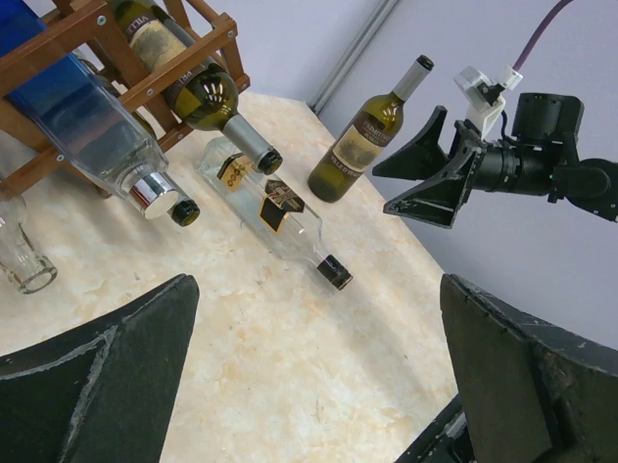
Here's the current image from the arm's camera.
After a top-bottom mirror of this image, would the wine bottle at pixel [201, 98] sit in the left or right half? left
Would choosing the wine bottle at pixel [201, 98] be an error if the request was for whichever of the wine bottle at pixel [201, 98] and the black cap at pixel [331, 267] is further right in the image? yes
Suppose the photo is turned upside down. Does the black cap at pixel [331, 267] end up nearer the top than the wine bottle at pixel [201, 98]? yes
